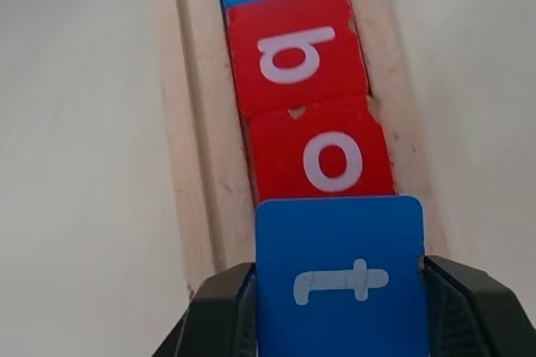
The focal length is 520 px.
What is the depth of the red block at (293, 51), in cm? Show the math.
Physical size ≈ 3.1 cm
Edges: (234, 63), (357, 39)
Apparent size = √((357 - 234)² + (63 - 39)²) = 125 px
Depth = focal length · physical size / apparent size = 520 · 3.1 / 125 = 12.9 cm
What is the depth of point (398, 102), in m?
0.12
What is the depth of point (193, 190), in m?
0.13
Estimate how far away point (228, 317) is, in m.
0.07
